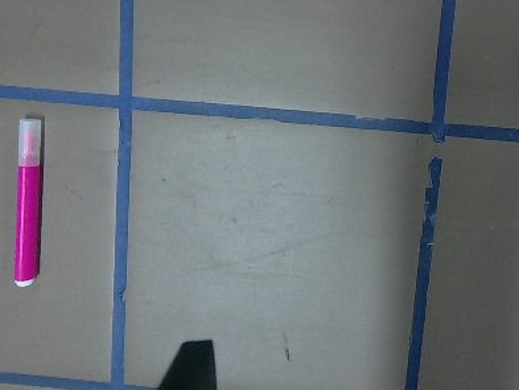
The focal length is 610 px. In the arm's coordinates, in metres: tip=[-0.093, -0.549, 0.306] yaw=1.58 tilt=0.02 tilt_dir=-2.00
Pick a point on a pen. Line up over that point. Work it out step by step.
Pen: pixel (28, 177)
Going straight down, the gripper lands at: (376, 161)
Gap right in the image ≈ -0.270 m
Gap up in the image ≈ -0.007 m
Image right, in the arm's axes = (cos(yaw), sin(yaw)) = (cos(1.58), sin(1.58)) = (-0.009, 1.000)
Image up, in the arm's axes = (-sin(yaw), cos(yaw)) = (-1.000, -0.009)
Move = gap right · image right + gap up · image up = -0.270 · (-0.009, 1.000) + (-0.007) · (-1.000, -0.009) = (0.009, -0.270) m
Goal = tip + move = (-0.093, -0.549) + (0.009, -0.270) = (-0.084, -0.819) m
Distance to move = √(0.009² + (-0.270)²) = 0.270 m
Lined up before moving (within 0.02 m)? 0.270 ≥ 0.02, so no
